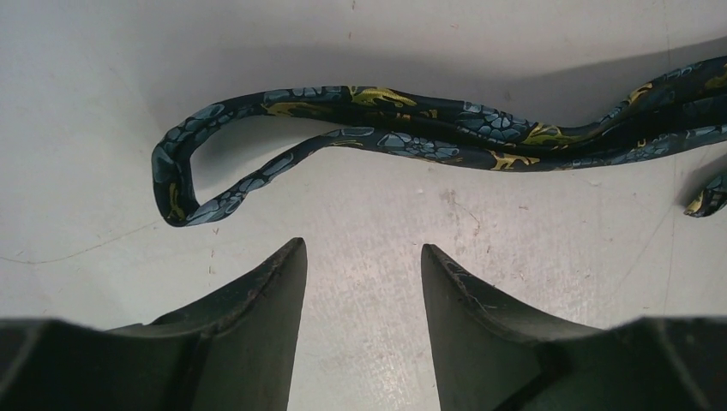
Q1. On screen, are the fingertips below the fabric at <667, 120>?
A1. Yes.

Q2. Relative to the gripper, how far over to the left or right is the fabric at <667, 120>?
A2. 19.8 centimetres right.

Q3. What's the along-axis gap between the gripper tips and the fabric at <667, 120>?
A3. Approximately 11.1 centimetres.

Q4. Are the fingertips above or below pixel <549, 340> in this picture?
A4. Above.

